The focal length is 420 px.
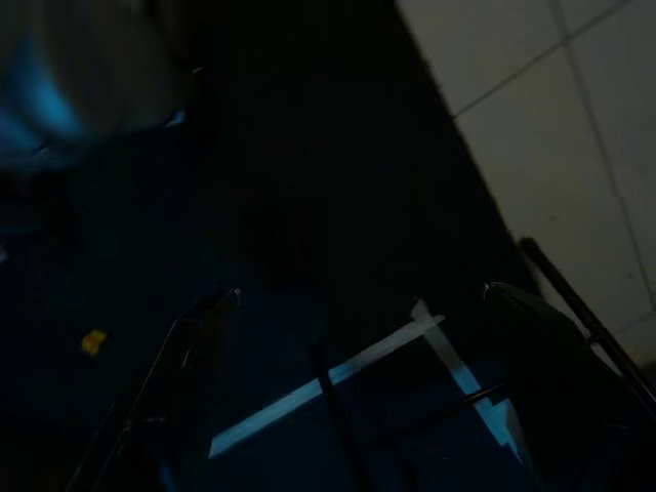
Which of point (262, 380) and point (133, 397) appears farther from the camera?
point (262, 380)

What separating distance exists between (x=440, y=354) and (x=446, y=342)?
0.094 ft

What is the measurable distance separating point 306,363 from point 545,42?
0.703 meters

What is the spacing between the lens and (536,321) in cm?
8.8

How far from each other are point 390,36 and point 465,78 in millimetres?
150

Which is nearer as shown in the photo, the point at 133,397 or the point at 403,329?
the point at 133,397

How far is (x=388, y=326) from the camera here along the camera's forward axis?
0.808 meters

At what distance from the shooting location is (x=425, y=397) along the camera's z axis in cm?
88.5

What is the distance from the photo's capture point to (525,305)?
0.305 ft

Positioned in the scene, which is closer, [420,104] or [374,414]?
[420,104]

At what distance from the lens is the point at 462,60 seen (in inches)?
26.58

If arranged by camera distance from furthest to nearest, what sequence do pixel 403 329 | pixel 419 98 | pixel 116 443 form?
1. pixel 403 329
2. pixel 419 98
3. pixel 116 443

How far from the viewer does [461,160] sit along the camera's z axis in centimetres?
72.6

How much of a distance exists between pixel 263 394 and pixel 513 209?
0.604 meters

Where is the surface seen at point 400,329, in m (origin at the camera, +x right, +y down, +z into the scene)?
(0.138, 0.173, 0.802)

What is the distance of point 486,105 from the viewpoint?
723mm

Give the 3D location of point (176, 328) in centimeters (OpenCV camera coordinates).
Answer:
(-3.1, 1.8, 8.3)

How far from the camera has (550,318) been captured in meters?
0.086

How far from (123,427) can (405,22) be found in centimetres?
69.9

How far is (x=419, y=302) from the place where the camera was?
800 mm

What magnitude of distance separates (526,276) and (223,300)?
2.722 ft

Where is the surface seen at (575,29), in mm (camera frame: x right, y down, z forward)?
(407, -348, 683)

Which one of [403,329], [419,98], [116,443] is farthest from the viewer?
[403,329]
